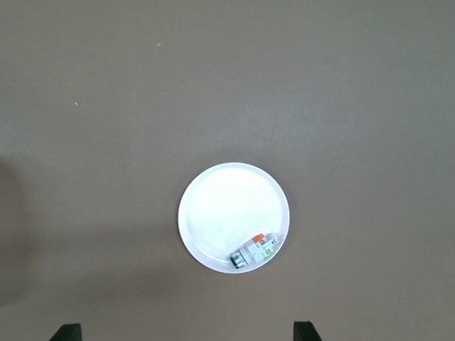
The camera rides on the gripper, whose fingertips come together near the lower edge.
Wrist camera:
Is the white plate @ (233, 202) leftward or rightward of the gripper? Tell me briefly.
My answer: right.

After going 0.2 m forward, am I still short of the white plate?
yes

